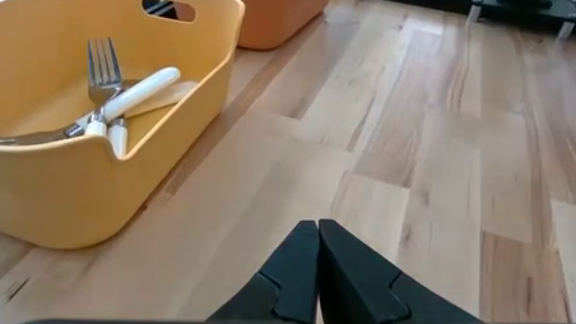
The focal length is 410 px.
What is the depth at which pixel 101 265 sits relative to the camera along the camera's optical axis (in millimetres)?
210

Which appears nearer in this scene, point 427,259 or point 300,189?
point 427,259

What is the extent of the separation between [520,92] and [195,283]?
1.133 ft

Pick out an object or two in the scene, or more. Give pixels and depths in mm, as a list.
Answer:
- yellow bin [40,126]: 289 mm

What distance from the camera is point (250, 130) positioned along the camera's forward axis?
31.1 cm

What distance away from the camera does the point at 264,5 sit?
37.5 cm

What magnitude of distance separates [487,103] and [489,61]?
9.7 cm

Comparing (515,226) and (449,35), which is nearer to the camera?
(515,226)

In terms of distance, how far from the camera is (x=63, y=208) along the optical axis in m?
0.187

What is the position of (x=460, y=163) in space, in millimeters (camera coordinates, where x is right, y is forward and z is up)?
(124, 298, -1)

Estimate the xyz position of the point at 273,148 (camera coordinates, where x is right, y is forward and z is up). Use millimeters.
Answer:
(-10, 296, 9)

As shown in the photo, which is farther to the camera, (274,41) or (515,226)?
(274,41)

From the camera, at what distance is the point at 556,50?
474mm

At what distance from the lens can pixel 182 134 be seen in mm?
258

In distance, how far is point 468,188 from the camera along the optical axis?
0.277 metres

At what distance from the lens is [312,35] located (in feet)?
1.507

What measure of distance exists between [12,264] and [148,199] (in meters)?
0.076

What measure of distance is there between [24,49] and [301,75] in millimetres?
219
